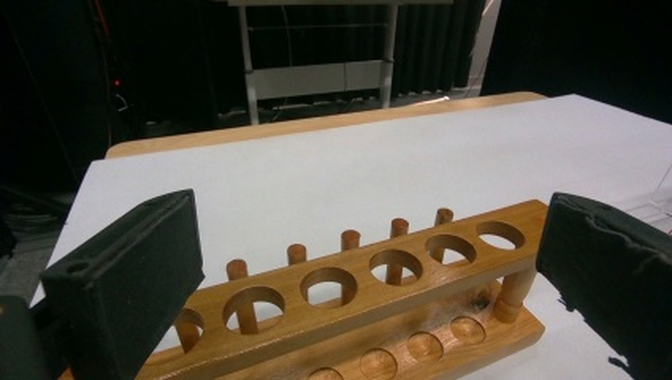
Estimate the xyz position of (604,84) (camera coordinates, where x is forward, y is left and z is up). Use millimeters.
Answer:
(1056, -830, 329)

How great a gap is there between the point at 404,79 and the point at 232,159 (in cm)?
227.2

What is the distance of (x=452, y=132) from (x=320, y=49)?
175.6 cm

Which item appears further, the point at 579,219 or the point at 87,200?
the point at 87,200

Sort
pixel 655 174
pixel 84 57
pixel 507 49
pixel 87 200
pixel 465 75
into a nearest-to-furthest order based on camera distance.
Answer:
1. pixel 87 200
2. pixel 655 174
3. pixel 84 57
4. pixel 507 49
5. pixel 465 75

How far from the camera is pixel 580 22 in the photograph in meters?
1.102

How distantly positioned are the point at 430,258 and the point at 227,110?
2.227 m

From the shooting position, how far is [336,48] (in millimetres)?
2104

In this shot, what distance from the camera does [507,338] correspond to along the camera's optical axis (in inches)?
7.86

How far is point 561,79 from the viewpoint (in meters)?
1.204

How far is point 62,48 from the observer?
109.2 centimetres

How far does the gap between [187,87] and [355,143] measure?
1470 millimetres

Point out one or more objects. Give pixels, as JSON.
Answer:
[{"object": "wooden rack", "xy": [349, 304]}]

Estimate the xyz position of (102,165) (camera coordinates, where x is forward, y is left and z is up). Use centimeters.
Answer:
(39.4, 27.0, 2.9)

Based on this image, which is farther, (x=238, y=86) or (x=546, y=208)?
(x=238, y=86)

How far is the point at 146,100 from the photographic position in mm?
1864

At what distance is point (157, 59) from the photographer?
65.53 inches

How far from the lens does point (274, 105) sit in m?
2.247
